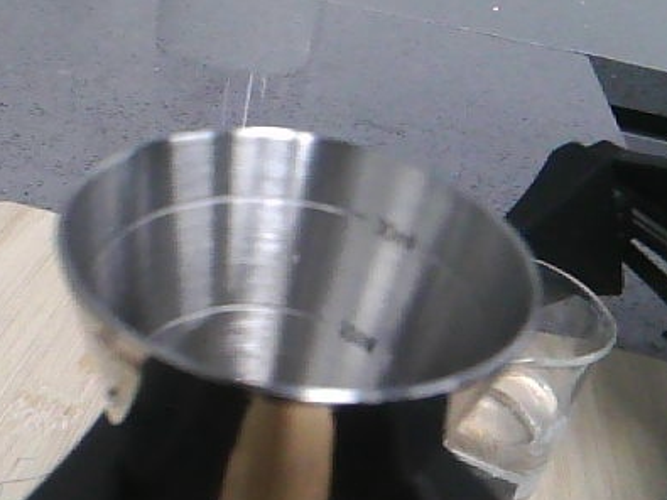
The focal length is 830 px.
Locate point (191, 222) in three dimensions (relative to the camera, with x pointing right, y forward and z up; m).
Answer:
(-0.018, 0.104, 0.003)

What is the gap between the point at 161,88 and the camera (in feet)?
1.646

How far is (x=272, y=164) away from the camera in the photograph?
0.105m

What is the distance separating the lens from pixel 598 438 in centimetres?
28.5

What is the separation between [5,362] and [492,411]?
0.499ft

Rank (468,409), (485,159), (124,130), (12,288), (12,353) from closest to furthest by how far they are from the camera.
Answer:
(468,409) → (12,353) → (12,288) → (124,130) → (485,159)

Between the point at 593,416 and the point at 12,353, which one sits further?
the point at 593,416

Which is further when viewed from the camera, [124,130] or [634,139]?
[634,139]

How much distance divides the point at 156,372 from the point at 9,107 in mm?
412

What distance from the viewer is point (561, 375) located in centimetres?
23.5

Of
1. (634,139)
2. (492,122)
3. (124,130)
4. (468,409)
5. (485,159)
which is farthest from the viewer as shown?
(634,139)

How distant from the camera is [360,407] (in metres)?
0.071

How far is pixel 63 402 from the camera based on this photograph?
0.247 metres

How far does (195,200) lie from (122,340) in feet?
0.115

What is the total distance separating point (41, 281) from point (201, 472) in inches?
9.20

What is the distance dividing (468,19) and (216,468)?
743mm

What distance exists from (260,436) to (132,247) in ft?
0.117

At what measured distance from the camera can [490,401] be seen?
0.875 feet

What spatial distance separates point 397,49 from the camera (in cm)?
65.5

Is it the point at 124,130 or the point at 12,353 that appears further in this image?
the point at 124,130

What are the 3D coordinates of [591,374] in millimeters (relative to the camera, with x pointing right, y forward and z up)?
(92, 313, -44)

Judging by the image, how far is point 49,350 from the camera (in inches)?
10.41

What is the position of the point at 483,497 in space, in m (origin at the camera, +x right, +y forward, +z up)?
(0.015, 0.088, -0.025)
